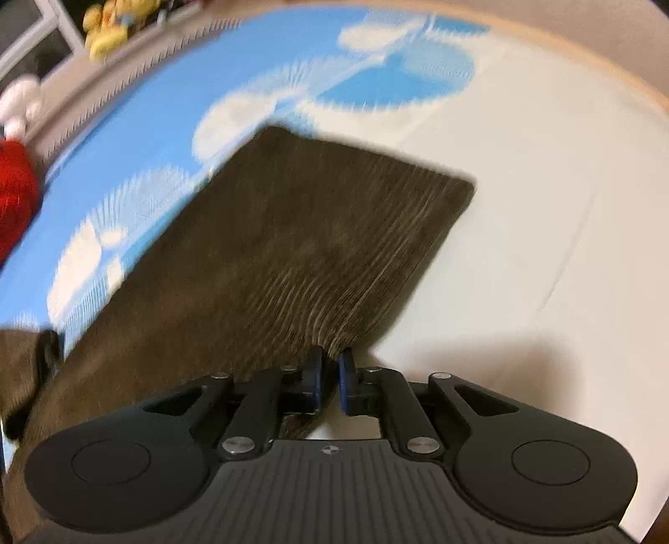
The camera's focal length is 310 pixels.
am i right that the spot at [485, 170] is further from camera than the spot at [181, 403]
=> yes
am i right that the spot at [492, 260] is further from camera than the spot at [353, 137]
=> no
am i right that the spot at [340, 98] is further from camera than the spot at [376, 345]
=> yes
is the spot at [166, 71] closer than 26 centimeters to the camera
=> no
